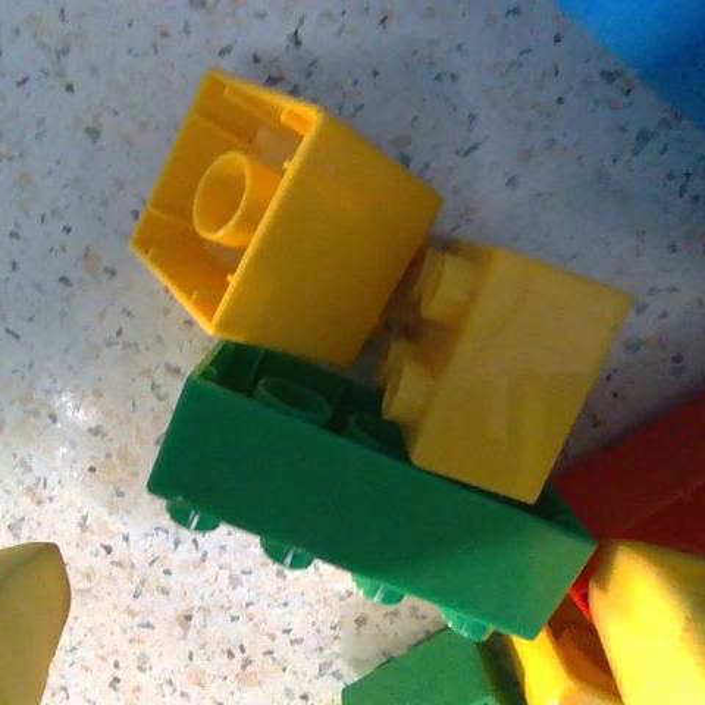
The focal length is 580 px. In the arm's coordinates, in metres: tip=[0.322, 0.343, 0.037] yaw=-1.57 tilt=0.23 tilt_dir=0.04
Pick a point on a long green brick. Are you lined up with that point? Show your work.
Long green brick: at (362, 507)
Going straight down, the gripper lands at: (328, 571)
Error right in the image ≈ 0.005 m
Error up in the image ≈ 0.015 m
Image right, in the arm's axes = (cos(yaw), sin(yaw)) = (cos(-1.57), sin(-1.57)) = (0.001, -1.000)
Image up, in the arm's axes = (-sin(yaw), cos(yaw)) = (1.000, 0.001)
Move = error right * image right + error up * image up = 0.005 * (0.001, -1.000) + 0.015 * (1.000, 0.001) = (0.015, -0.005) m
Goal = tip + move = (0.322, 0.343) + (0.015, -0.005) = (0.337, 0.338) m
Length of the move = sqrt(0.015^2 + (-0.005)^2) = 0.016 m
Lined up (within 0.02 m)? 0.016 < 0.02, so yes
